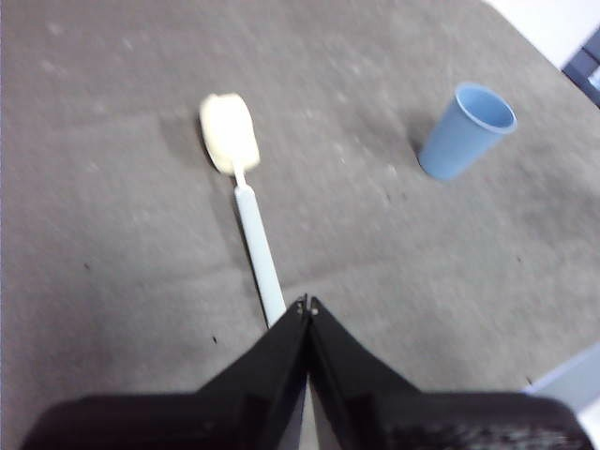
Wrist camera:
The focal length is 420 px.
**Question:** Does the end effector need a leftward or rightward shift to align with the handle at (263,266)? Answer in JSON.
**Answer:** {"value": "left"}

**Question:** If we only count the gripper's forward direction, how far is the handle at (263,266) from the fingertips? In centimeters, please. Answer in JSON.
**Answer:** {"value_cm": 24.4}

